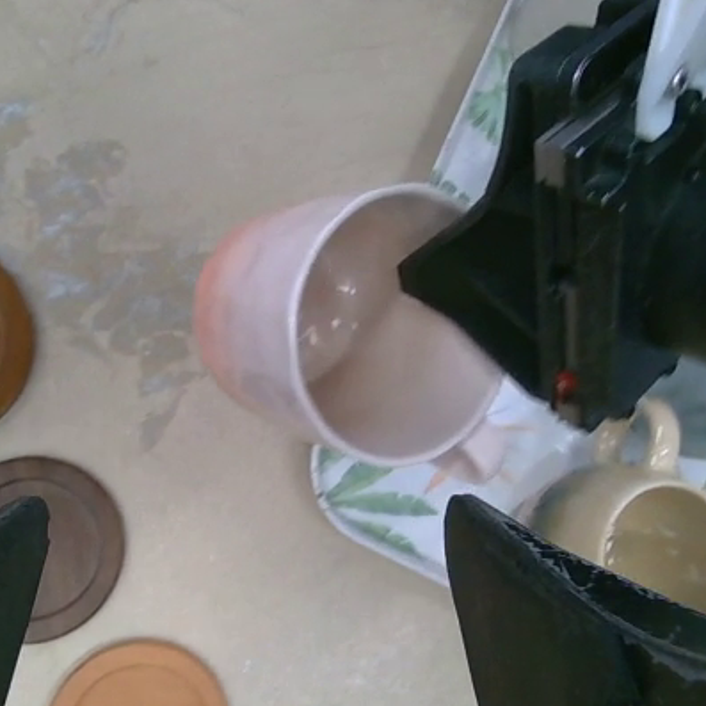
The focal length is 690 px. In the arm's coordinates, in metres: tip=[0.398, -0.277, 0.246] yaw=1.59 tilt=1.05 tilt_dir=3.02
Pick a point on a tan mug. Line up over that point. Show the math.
Tan mug: pixel (690, 548)
Going straight down, the gripper lands at: (159, 526)
Error right in the image ~ 0.271 m
Error up in the image ~ -0.013 m
Image right, in the arm's axes = (cos(yaw), sin(yaw)) = (cos(1.59), sin(1.59)) = (-0.019, 1.000)
Image up, in the arm's axes = (-sin(yaw), cos(yaw)) = (-1.000, -0.019)
Move = error right * image right + error up * image up = 0.271 * (-0.019, 1.000) + (-0.013) * (-1.000, -0.019) = (0.008, 0.271) m
Goal = tip + move = (0.398, -0.277) + (0.008, 0.271) = (0.406, -0.006) m
Distance to move = sqrt(0.008**2 + 0.271**2) = 0.271 m
Lined up before moving (within 0.02 m)? 0.271 >= 0.02, so no
